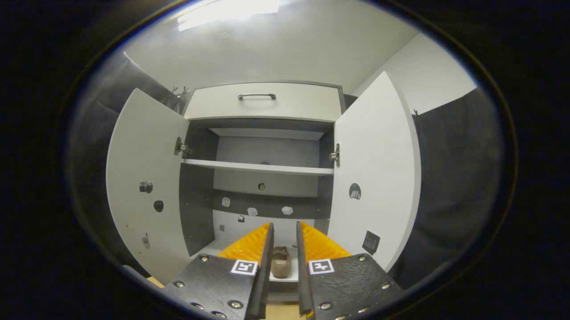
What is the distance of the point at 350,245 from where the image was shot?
0.219m

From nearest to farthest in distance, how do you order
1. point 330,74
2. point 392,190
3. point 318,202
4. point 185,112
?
1. point 392,190
2. point 185,112
3. point 318,202
4. point 330,74

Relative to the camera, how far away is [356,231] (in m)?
0.213

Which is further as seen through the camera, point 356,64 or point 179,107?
point 356,64

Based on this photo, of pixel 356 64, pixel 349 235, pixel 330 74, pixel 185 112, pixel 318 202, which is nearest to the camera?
pixel 349 235

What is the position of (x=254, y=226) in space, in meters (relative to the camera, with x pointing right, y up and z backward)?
(-0.147, -0.335, -0.607)

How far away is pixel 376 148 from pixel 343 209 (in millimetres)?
179

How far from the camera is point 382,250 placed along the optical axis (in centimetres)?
12.8

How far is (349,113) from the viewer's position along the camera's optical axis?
288 millimetres

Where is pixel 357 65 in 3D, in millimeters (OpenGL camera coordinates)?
(1005, 1576, -1396)

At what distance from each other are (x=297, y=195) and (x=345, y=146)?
38.7 centimetres

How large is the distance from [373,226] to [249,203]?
55.6 centimetres

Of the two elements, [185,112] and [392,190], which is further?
[185,112]

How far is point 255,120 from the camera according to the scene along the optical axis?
400 millimetres

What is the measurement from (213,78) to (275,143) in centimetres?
201.7

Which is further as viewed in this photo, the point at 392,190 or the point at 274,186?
the point at 274,186

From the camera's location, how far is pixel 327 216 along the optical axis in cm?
40.5

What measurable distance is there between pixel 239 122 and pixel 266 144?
0.255m

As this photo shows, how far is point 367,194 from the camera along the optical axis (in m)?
0.208

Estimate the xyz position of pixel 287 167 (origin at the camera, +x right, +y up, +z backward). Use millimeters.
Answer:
(3, -12, -374)

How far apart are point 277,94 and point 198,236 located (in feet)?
2.244

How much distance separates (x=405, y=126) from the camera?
0.404 ft

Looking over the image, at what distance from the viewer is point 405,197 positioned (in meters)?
0.119
